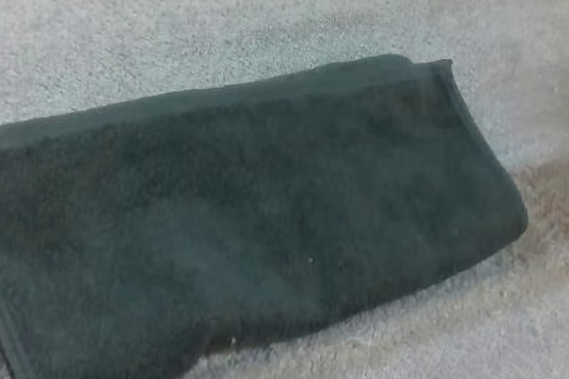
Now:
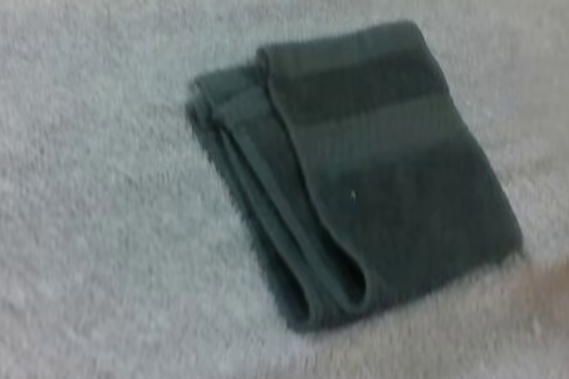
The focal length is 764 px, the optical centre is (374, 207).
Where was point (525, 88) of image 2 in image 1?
[526, 98]
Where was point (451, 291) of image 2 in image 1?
[453, 295]
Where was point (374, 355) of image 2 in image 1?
[379, 358]
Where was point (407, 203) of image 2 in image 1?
[409, 212]
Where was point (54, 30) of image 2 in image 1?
[73, 60]
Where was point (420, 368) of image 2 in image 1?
[423, 369]
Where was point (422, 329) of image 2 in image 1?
[425, 332]
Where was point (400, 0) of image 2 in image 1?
[401, 18]
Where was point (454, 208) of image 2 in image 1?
[455, 216]
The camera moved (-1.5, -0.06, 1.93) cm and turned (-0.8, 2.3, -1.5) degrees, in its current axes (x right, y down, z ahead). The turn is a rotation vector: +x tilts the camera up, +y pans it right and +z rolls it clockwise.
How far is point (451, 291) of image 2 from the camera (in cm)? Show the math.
Match in image 1: (453, 295)
Lens distortion: small
Without the rotation = (453, 295) rotated by (0.8, -2.3, 1.5) degrees = (420, 286)
Parallax in x = 420 − 451 = -31 px
Pixels from centre = 420 − 374 = 46 px
Depth = (focal length × move right − pixels from centre × move ahead) ÷ parallax = (764 × (-1.5) − 46 × 1.93) ÷ (-31) = (-1146 − 88.78) ÷ (-31) = -1234.78 ÷ (-31) = 39.8 cm
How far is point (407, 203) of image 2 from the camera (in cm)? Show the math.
Match in image 1: (409, 212)
Lens distortion: small
Without the rotation = (409, 212) rotated by (0.8, -2.3, 1.5) degrees = (378, 202)
Parallax in x = 378 − 407 = -29 px
Pixels from centre = 378 − 374 = 4 px
Depth = (focal length × move right − pixels from centre × move ahead) ÷ parallax = (764 × (-1.5) − 4 × 1.93) ÷ (-29) = (-1146 − 7.72) ÷ (-29) = -1153.72 ÷ (-29) = 39.8 cm
